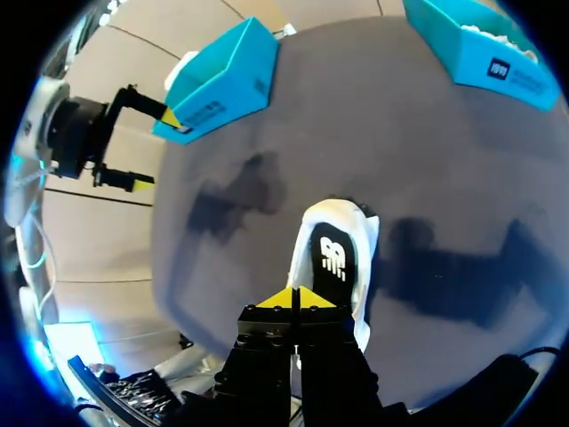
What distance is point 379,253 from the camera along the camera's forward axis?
9.81 inches

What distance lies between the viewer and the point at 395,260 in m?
0.238

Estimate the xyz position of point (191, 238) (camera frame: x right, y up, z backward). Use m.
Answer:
(-0.284, -0.054, -0.445)

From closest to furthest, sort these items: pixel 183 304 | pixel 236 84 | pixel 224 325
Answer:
pixel 236 84 < pixel 224 325 < pixel 183 304

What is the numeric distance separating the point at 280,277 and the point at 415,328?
245mm

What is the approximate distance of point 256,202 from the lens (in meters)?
0.352

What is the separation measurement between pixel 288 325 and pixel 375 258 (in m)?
0.214

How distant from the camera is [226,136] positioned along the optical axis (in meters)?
0.420

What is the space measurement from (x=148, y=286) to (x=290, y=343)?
1975 millimetres

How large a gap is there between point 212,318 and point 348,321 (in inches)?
17.49

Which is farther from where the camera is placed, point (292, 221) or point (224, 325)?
point (224, 325)

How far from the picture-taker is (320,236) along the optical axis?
20.8cm

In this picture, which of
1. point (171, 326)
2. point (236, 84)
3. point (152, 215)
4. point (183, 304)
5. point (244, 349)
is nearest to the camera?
point (244, 349)

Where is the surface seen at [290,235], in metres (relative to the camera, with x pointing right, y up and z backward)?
(-0.011, -0.028, -0.314)

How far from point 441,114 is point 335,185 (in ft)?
0.771

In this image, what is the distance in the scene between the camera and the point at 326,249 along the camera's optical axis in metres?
0.212

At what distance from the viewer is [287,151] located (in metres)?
0.332

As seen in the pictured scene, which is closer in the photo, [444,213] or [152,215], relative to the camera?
[444,213]

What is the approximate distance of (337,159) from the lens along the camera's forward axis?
288 mm

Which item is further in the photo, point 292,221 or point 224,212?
point 224,212

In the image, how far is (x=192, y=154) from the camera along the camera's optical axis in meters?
0.490

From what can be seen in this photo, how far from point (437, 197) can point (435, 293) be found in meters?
0.139

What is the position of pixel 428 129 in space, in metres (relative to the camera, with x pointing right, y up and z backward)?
(0.210, 0.144, -0.221)
